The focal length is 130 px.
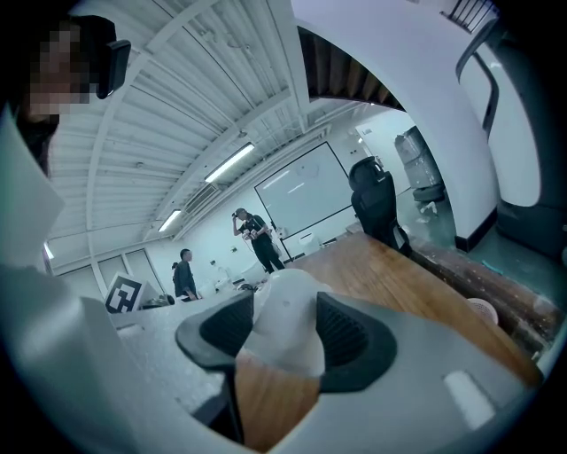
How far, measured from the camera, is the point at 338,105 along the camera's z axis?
215.8 centimetres

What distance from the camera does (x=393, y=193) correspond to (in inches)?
31.98

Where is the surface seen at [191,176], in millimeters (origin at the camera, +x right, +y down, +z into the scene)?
(-1781, -938, 2146)

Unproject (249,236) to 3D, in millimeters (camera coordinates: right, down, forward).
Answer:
(-597, 164, 2143)

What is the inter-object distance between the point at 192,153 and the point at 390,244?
2.969 m

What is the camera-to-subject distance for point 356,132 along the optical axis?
2.677m

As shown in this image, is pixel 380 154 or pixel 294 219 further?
pixel 380 154

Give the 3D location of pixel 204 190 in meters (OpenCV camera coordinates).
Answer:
(-2.015, -0.893, 2.947)

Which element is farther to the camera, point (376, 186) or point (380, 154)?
point (380, 154)

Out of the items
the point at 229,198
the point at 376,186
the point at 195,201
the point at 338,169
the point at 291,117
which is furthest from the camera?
the point at 229,198

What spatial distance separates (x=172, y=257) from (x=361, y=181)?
5.319 meters

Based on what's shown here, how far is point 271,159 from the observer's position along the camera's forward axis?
294.5 cm

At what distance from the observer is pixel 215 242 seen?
3.937 m

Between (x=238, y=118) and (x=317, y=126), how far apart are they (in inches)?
68.01

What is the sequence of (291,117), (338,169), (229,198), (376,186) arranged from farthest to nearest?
1. (229,198)
2. (291,117)
3. (338,169)
4. (376,186)

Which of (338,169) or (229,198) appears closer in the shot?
(338,169)

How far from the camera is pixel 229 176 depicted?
10.555ft

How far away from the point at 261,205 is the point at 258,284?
2044mm

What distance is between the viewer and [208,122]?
153.0 centimetres

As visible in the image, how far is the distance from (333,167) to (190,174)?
2459 millimetres

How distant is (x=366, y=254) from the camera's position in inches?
21.09

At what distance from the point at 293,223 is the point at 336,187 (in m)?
0.722

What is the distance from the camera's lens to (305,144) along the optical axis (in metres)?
2.975
